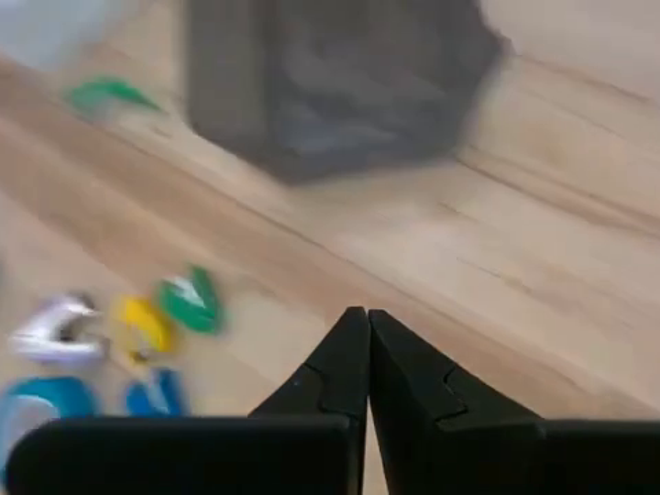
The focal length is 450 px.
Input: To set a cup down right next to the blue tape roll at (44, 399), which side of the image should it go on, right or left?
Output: Left
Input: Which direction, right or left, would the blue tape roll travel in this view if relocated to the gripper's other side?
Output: Right
